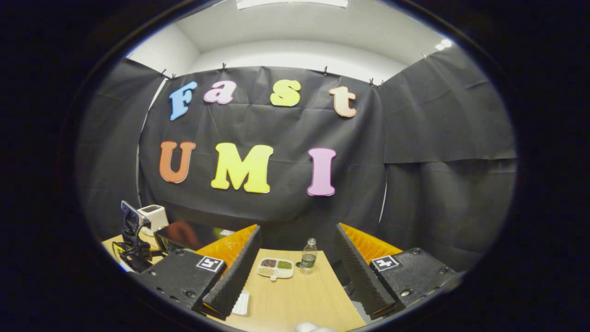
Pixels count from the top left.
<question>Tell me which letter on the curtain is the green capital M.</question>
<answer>The capital M on the curtain is yellow, not green.</answer>
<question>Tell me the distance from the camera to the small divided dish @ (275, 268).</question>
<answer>541 millimetres</answer>
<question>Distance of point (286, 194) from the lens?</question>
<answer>794 millimetres</answer>
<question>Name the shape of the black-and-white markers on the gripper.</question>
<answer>Square</answer>
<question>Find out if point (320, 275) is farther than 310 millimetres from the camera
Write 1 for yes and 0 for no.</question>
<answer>1</answer>
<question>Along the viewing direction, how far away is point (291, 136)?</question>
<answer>826 millimetres</answer>
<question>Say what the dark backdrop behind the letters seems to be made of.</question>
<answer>It seems to be made of black fabric.</answer>
